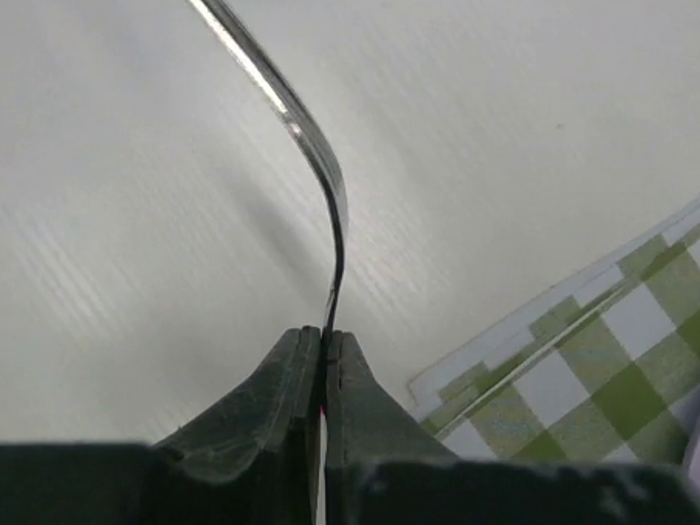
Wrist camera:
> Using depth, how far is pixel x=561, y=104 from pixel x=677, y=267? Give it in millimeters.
Best guess: 86 millimetres.
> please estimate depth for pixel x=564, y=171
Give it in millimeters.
Maybe 261 millimetres.
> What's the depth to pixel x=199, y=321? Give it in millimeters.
Somewhere near 250 millimetres.
